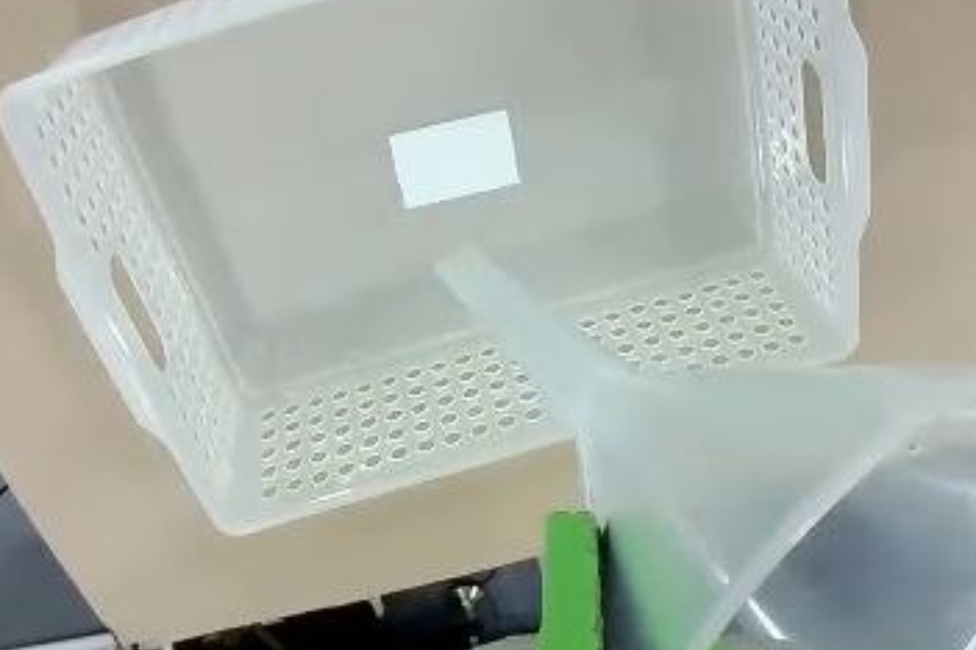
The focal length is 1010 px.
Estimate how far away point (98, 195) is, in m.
0.345
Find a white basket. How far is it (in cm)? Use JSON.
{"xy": [582, 81], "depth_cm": 40.8}
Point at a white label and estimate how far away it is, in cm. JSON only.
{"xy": [465, 156], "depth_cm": 41.6}
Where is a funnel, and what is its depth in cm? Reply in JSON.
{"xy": [860, 551], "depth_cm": 16.3}
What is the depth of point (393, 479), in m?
0.412
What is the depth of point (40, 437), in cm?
44.2
